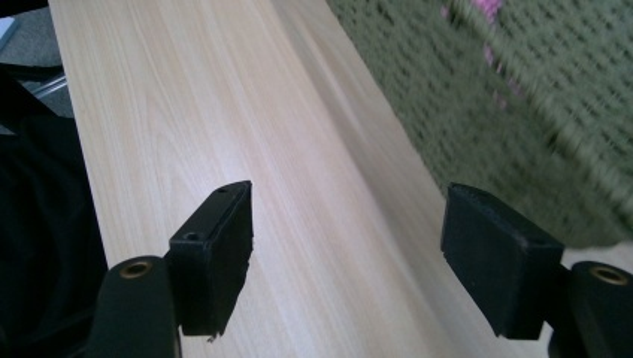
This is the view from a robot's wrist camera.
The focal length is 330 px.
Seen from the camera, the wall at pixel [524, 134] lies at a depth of 11.4 cm.
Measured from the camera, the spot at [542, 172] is 11.4 cm away.
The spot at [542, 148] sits 10.9 cm from the camera.
